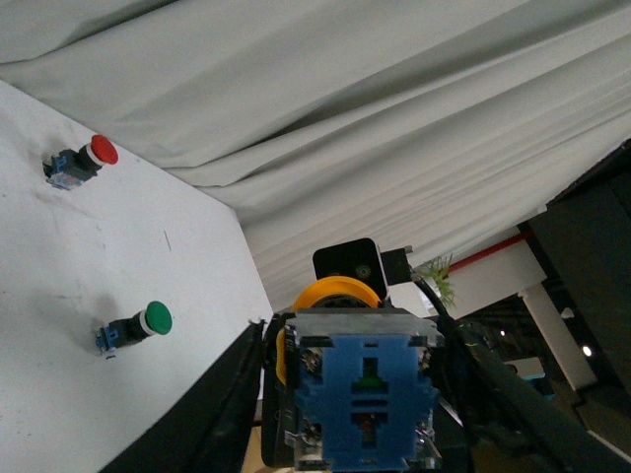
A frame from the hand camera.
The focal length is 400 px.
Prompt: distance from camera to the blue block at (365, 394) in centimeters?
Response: In camera coordinates, the blue block at (365, 394) has a depth of 8.9 centimetres.

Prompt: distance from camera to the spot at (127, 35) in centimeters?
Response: In camera coordinates, the spot at (127, 35) has a depth of 43.1 centimetres.

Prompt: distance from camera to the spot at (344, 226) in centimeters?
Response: In camera coordinates, the spot at (344, 226) has a depth of 122.5 centimetres.

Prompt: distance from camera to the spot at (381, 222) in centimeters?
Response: In camera coordinates, the spot at (381, 222) has a depth of 134.1 centimetres.

